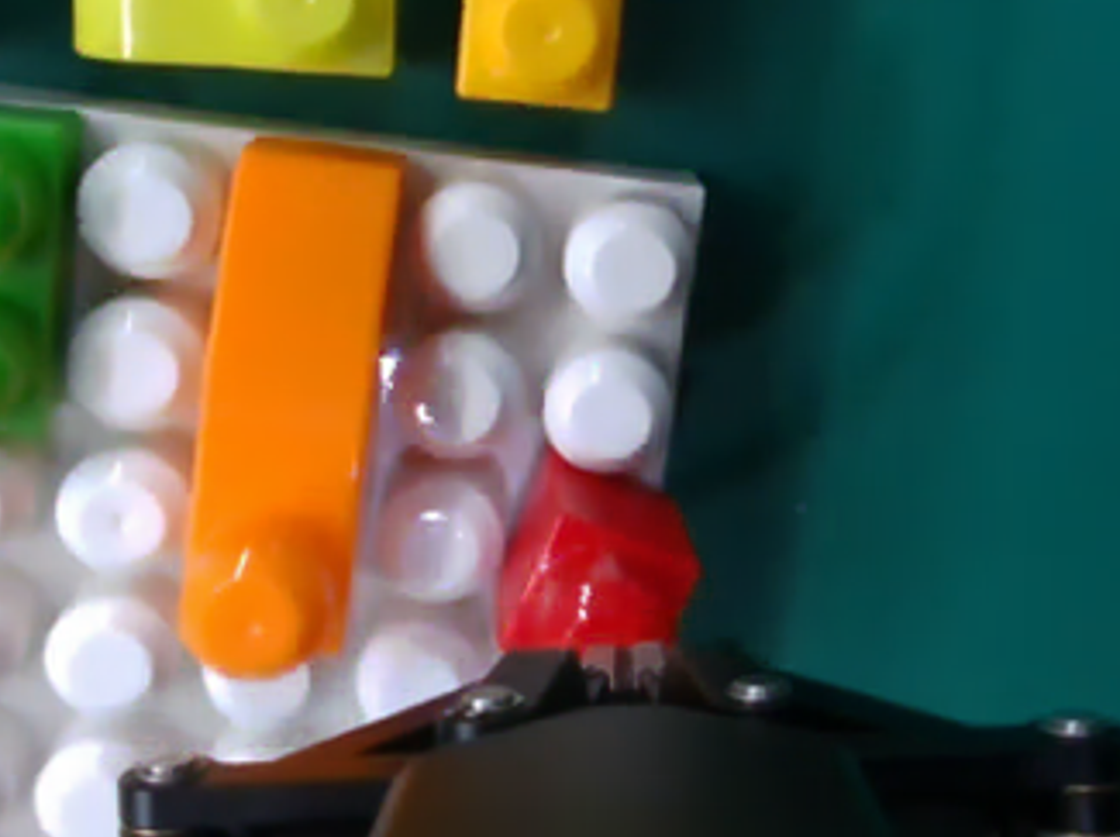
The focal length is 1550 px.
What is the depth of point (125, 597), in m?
0.329
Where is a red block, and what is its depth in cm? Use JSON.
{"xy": [601, 559], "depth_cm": 30.8}
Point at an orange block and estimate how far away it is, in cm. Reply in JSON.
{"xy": [308, 235], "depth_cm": 30.3}
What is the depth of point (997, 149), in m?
0.369
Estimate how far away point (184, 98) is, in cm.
34.4
